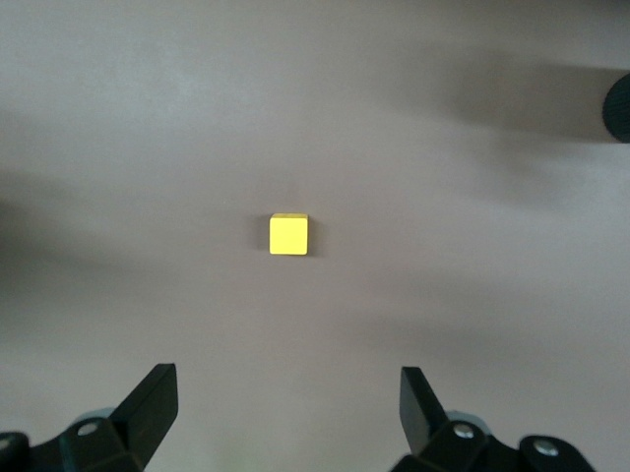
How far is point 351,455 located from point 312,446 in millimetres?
67

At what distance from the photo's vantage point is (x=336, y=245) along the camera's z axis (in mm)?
560

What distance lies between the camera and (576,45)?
0.50 metres

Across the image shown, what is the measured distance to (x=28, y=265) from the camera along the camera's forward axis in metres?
0.57

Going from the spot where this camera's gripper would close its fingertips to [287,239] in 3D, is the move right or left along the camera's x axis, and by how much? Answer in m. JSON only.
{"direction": "left", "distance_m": 0.029}

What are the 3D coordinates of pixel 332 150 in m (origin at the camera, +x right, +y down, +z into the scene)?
(0.021, -0.122, 0.536)

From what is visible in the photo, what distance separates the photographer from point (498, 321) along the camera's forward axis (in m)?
0.57

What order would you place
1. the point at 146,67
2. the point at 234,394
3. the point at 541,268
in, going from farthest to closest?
the point at 234,394 → the point at 541,268 → the point at 146,67

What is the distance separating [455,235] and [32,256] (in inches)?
24.92

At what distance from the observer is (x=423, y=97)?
520mm

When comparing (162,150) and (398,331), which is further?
(398,331)

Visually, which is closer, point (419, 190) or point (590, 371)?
point (419, 190)

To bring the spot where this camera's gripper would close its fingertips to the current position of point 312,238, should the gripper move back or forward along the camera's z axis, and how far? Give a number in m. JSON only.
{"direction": "forward", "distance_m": 0.395}

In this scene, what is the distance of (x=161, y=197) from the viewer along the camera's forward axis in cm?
55.2

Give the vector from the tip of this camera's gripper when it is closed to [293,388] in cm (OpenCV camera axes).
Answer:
(-2.7, 18.1, 43.9)

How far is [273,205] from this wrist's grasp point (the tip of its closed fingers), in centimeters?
40.6

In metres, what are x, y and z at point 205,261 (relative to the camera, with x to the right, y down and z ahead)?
(-0.168, 0.035, 0.568)

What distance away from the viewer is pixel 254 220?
0.56 meters

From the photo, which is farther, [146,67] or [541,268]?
[541,268]

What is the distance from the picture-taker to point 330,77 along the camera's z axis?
51.8 cm

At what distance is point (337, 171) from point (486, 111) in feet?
0.73

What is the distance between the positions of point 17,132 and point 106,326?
31.2 cm

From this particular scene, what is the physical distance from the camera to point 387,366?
1.943 feet

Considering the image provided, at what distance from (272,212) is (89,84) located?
1.019 ft

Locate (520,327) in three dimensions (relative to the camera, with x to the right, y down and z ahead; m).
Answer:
(0.309, 0.138, 0.576)

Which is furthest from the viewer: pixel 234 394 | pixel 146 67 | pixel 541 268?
pixel 234 394

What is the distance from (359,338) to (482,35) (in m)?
0.46
